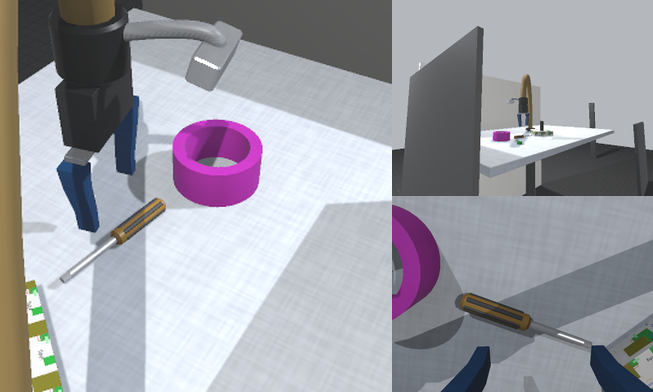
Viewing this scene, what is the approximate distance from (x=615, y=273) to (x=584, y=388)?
14.3cm

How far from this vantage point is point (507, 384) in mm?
270

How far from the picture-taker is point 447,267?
0.23 metres

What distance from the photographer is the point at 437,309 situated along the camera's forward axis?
242mm

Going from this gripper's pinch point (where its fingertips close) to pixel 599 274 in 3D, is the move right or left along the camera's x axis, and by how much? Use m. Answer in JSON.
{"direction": "right", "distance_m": 0.067}

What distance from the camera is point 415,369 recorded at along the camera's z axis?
0.26 metres

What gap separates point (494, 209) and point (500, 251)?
4.1cm

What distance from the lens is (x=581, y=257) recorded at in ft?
0.75

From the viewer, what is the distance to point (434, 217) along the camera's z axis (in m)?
0.22

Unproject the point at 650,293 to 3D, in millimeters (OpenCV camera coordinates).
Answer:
(137, -1, 241)

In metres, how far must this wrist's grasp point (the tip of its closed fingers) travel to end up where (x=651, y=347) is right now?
0.12

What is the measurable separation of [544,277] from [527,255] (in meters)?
0.03

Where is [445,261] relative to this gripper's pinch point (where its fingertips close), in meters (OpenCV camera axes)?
(-0.092, -0.081, 0.055)

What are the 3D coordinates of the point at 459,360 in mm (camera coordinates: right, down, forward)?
(-73, 77, 260)

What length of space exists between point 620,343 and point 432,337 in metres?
0.21

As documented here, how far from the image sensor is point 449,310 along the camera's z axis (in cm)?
24.3

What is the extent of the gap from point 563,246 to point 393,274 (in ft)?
0.58

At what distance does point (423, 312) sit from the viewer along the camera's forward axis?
243 millimetres

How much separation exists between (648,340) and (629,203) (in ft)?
0.45

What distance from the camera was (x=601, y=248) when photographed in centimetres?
22.7

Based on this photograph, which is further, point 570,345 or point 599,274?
point 570,345

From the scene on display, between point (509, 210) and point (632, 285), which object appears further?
point (632, 285)

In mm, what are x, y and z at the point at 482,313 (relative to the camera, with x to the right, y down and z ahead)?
(-40, 20, 224)
